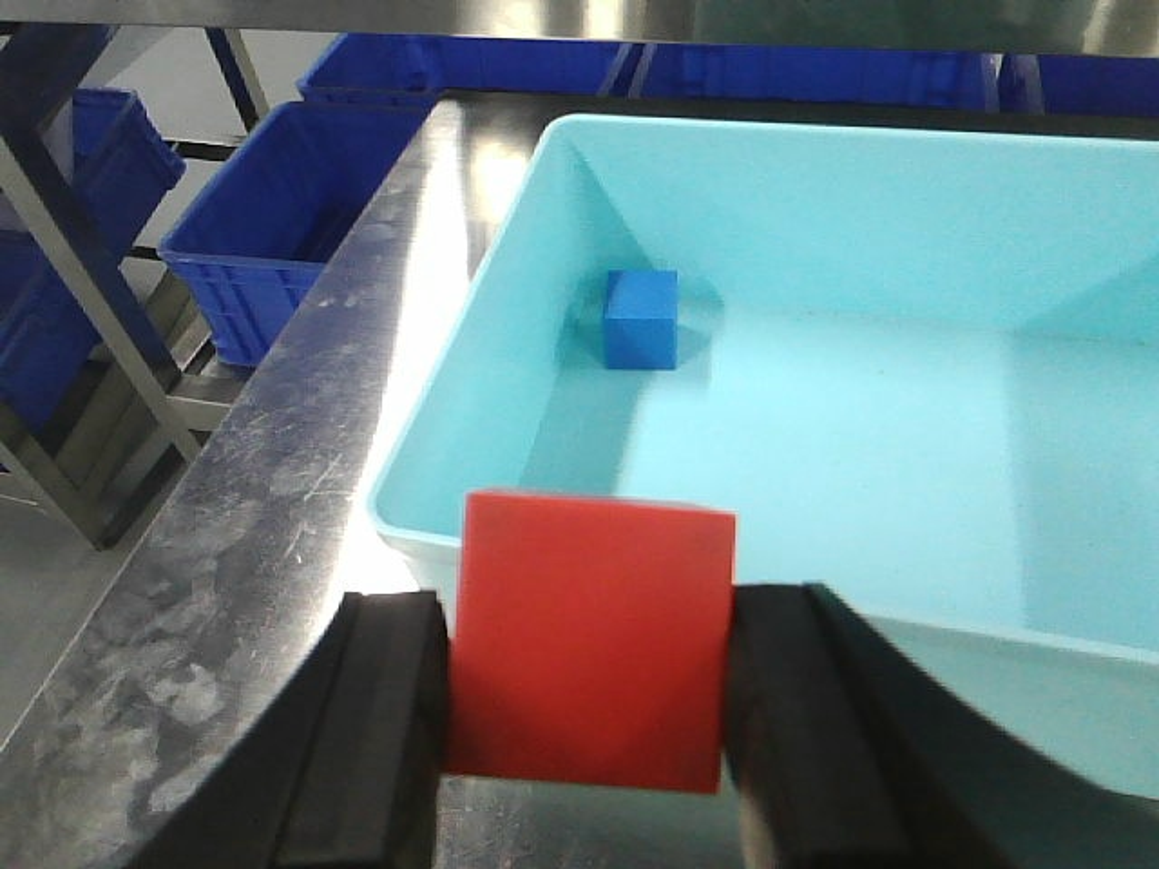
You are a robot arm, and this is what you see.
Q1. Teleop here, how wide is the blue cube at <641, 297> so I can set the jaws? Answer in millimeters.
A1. About 34 mm.

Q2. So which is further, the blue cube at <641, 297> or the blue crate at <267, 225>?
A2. The blue crate.

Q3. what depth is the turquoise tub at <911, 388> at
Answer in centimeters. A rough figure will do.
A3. About 42 cm.

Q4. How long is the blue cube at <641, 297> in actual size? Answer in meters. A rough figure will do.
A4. About 0.05 m.

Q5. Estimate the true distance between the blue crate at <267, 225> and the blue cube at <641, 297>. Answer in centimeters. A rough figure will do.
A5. About 82 cm.

